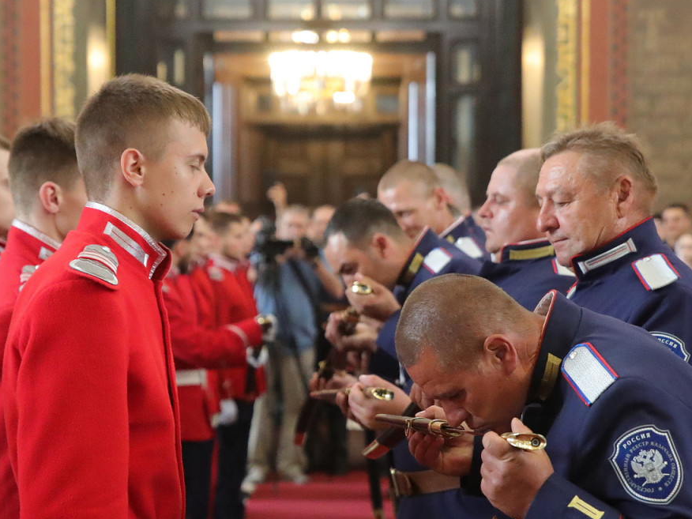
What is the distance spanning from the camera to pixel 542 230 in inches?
116

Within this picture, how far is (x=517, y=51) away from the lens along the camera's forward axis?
1218 cm

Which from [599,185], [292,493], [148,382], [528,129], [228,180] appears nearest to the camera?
[148,382]

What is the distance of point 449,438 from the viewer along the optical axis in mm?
2155

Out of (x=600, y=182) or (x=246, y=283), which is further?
(x=246, y=283)

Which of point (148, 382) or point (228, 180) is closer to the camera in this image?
point (148, 382)

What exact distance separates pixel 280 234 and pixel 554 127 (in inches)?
130

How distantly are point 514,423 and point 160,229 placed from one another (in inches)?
26.6

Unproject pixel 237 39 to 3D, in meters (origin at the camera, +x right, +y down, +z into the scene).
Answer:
(-1.21, -2.46, 13.58)

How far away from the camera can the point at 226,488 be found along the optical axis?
632 centimetres

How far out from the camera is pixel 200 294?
5.91 metres

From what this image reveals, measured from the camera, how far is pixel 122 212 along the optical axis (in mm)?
1987

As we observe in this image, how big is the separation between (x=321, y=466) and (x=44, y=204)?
6.63 metres

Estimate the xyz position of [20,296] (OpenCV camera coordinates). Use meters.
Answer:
(-0.54, 0.06, 1.99)

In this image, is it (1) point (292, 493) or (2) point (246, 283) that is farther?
(1) point (292, 493)

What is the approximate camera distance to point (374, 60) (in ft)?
58.3

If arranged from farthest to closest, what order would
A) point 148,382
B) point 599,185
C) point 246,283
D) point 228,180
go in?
1. point 228,180
2. point 246,283
3. point 599,185
4. point 148,382

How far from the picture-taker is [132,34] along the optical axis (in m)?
12.3

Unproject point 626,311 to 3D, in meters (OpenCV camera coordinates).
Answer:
(0.64, 0.12, 2.77)

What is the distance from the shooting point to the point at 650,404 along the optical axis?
5.66 feet

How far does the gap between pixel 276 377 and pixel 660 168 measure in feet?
17.0

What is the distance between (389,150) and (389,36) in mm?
4398

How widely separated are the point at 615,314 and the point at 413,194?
180cm
